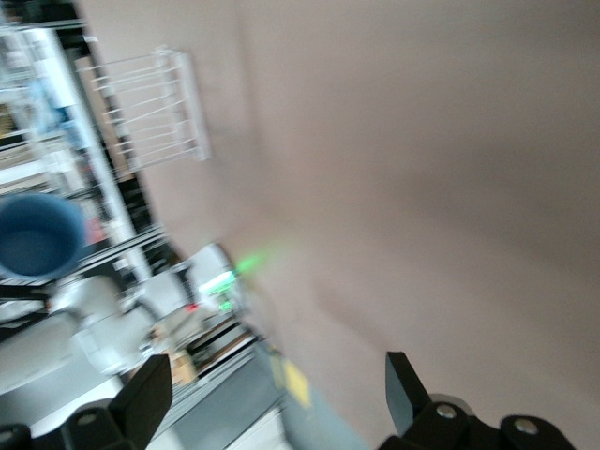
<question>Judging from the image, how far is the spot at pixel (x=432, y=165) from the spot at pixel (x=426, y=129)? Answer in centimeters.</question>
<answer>3.8 cm</answer>
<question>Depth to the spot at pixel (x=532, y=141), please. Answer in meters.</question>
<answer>0.299 m</answer>
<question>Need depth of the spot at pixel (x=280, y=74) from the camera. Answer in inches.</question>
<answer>20.7 in</answer>
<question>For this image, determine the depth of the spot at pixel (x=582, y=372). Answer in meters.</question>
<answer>0.343 m</answer>
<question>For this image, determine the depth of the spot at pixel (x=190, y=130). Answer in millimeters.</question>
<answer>865 mm</answer>
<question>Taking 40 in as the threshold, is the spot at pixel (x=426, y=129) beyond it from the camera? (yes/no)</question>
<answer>no</answer>
